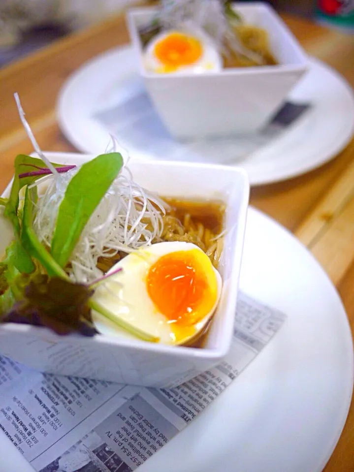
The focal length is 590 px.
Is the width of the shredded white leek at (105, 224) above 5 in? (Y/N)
N
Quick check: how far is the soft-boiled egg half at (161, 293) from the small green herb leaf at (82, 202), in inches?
Estimated: 2 in.
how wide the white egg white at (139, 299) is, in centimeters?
That'd be about 4 cm.
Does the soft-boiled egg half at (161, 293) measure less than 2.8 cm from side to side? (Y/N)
N
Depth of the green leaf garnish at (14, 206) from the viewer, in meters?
It's roughly 0.23 m from the lens.
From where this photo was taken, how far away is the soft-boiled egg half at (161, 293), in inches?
9 in from the camera.
